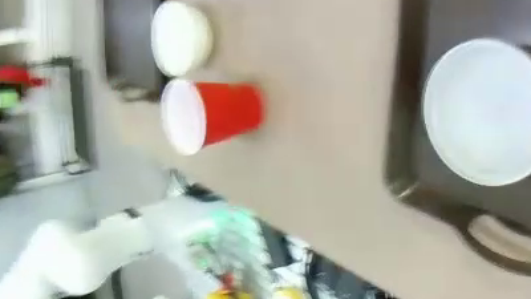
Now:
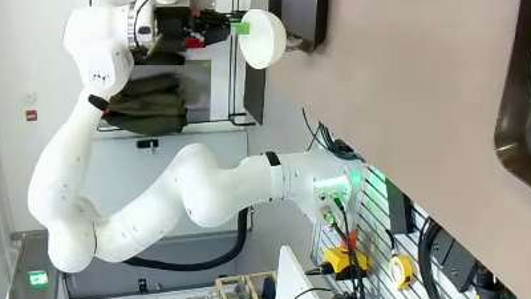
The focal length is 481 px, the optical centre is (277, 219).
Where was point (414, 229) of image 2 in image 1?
[292, 260]
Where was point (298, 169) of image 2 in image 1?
[160, 220]
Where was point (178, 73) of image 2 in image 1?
[1, 131]
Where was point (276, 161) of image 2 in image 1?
[136, 214]
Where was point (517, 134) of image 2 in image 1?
[409, 173]
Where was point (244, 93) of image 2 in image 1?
[75, 140]
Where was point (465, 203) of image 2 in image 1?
[359, 239]
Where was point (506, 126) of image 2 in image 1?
[397, 167]
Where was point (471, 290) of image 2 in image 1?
out of view
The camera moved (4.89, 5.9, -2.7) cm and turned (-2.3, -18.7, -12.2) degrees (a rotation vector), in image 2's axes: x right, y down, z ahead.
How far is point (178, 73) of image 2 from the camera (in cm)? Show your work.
In image 1: (1, 131)
Lens distortion: too large to triangulate
Depth ≈ 403.2 cm
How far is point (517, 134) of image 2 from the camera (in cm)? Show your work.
In image 1: (409, 173)
Lens distortion: too large to triangulate
Depth ≈ 42.8 cm
